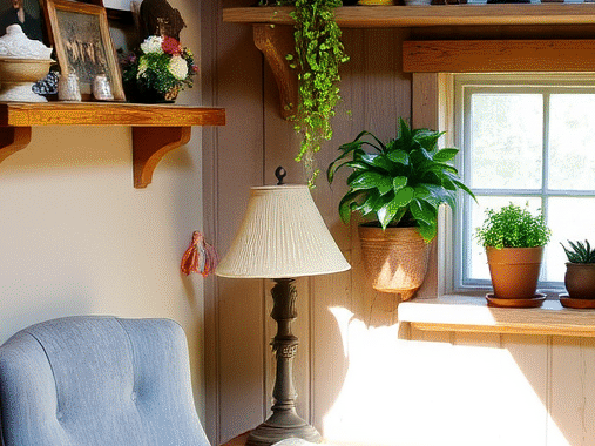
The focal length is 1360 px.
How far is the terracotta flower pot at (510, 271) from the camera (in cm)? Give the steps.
Endpoints: (484, 248), (543, 247)
Real size ~ 15.1 cm
Size in pixels = sqrt((543 - 484)**2 + (248 - 247)**2) = 59 px
Distance = focal length * real size / size in pixels = 1360 * 15.1 / 59 = 348.1 cm
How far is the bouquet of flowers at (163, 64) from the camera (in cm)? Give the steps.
Endpoints: (123, 70), (195, 70)
Real size ~ 17.0 cm
Size in pixels = 195 - 123 = 72 px
Distance = focal length * real size / size in pixels = 1360 * 17.0 / 72 = 321.1 cm
